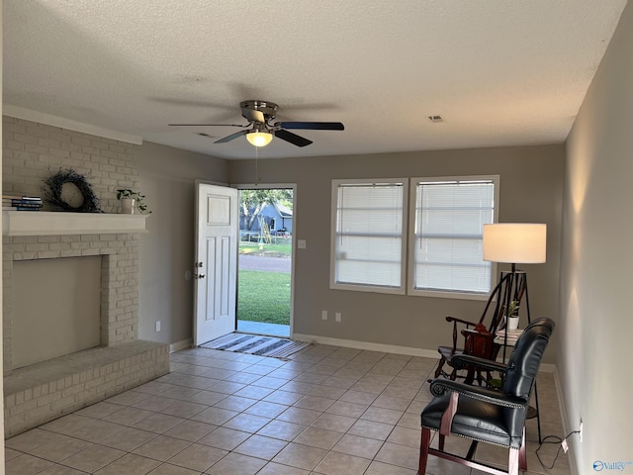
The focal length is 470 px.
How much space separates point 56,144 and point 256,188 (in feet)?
8.92

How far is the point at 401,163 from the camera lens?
18.4 ft

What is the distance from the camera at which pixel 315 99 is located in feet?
10.8

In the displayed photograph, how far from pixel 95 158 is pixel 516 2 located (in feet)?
13.1

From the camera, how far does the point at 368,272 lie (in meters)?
5.88

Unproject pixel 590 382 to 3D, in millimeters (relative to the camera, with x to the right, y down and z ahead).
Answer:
(1372, 724, 2340)

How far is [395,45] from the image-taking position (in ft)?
7.50

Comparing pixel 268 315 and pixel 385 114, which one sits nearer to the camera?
pixel 385 114

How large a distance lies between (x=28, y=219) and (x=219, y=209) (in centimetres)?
265

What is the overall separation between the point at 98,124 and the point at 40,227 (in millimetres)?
1148

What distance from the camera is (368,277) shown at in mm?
5883

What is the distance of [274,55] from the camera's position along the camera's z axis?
8.14 ft

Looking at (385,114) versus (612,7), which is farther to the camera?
(385,114)

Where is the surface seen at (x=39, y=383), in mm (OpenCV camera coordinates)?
(-2118, 1114, 3574)

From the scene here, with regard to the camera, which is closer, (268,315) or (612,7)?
(612,7)

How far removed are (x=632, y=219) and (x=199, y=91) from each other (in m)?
2.60

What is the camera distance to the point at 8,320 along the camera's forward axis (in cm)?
376

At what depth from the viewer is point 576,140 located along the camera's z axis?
3.63 metres

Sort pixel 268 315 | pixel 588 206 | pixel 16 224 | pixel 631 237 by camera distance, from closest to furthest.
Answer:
1. pixel 631 237
2. pixel 588 206
3. pixel 16 224
4. pixel 268 315

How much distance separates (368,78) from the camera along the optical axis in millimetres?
2811

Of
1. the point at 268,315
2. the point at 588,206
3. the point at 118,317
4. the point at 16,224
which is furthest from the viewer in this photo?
the point at 268,315

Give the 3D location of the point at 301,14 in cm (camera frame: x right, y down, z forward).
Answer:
(-6, -95, 198)

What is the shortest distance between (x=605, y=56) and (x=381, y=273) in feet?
12.4
